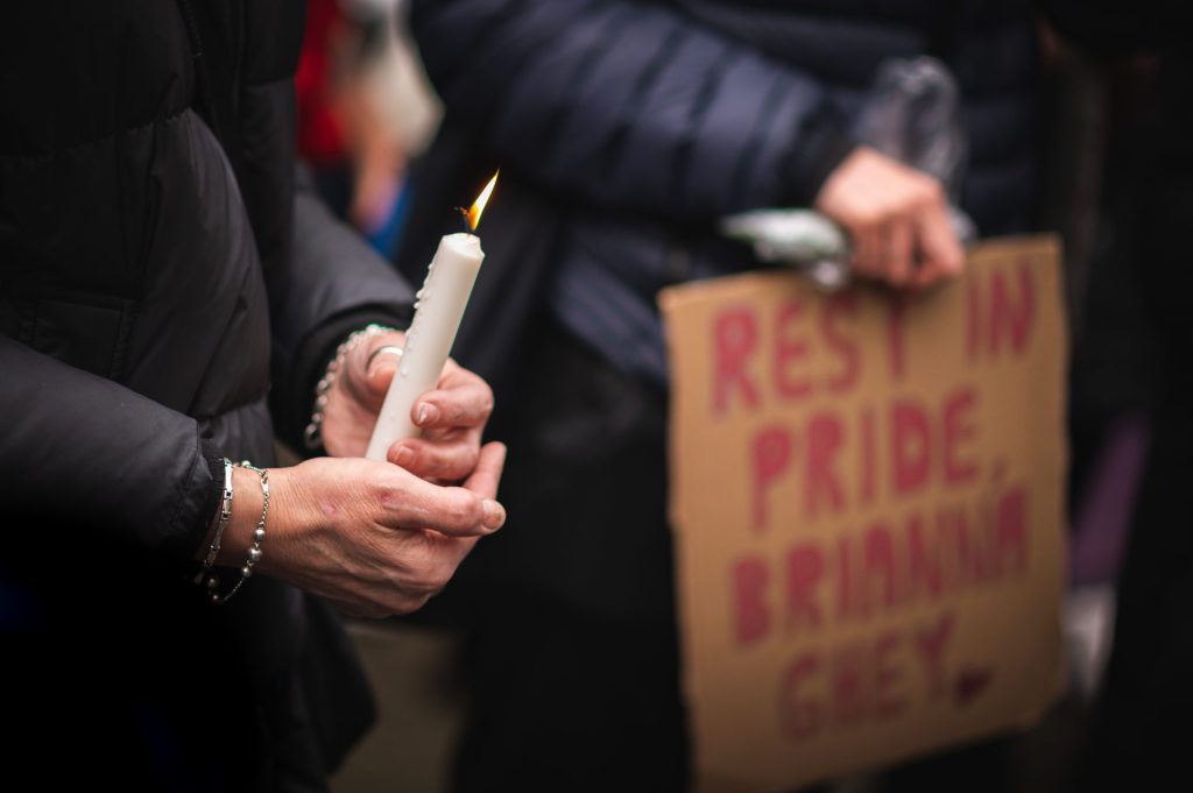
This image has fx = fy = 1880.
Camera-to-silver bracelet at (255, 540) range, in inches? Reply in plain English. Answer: About 35.3 in.
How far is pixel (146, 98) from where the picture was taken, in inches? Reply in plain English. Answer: Looks like 34.6 in.
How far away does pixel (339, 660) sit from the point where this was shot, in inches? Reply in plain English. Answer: The camera is 44.7 in from pixel (339, 660).
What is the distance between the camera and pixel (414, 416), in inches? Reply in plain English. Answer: It's roughly 35.4 in from the lens.
